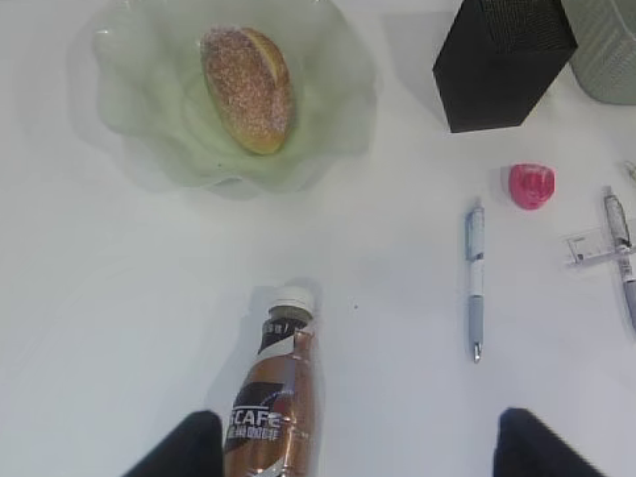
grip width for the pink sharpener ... 3.7 cm.
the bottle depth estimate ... 42.2 cm.
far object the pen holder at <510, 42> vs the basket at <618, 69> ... The basket.
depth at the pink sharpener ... 57.1 cm.
